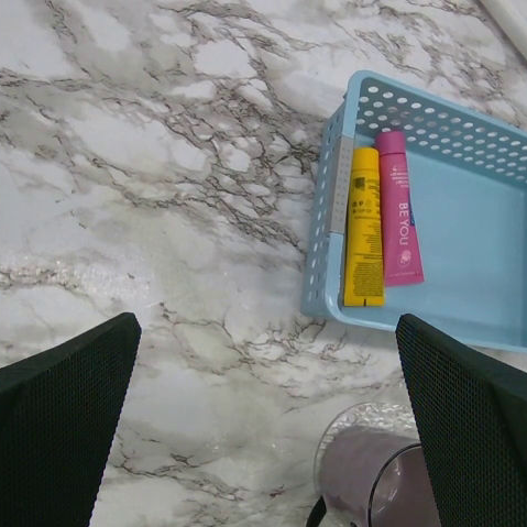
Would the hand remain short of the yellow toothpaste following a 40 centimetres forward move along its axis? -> No.
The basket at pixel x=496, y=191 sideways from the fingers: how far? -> Right by 25.1 centimetres.
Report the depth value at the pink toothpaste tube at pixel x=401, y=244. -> Roughly 42.1 centimetres.
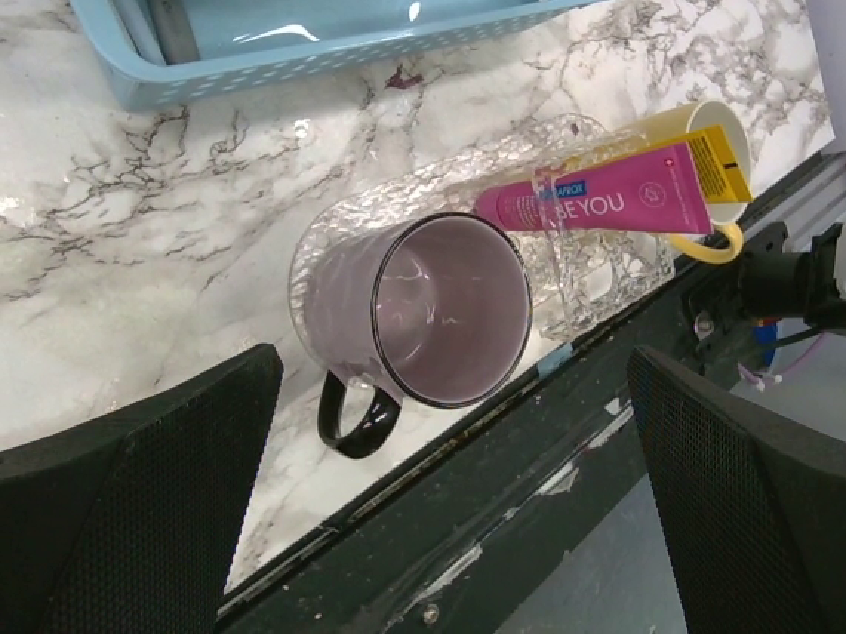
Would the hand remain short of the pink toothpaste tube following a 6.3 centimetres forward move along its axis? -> Yes.
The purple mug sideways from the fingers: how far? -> Left by 2.9 centimetres.
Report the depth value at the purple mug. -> Roughly 34.0 centimetres.
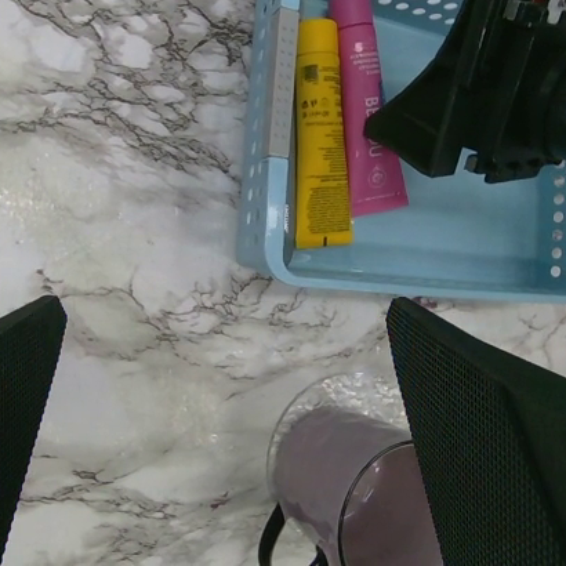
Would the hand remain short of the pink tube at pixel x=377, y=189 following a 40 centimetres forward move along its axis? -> No.
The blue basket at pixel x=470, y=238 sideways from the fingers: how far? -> Right by 18.3 centimetres.
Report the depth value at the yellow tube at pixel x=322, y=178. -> Roughly 35.9 centimetres.
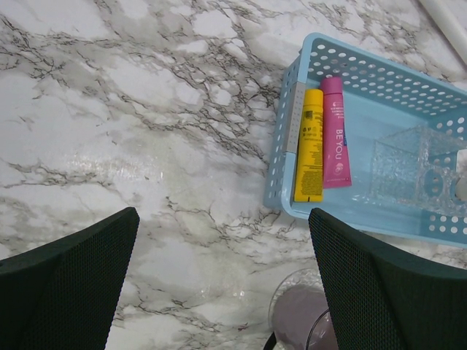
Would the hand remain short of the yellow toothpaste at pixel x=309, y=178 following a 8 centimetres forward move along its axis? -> Yes.
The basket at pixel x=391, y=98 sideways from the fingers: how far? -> Right by 23.9 centimetres.
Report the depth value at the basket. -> Roughly 42.3 centimetres.
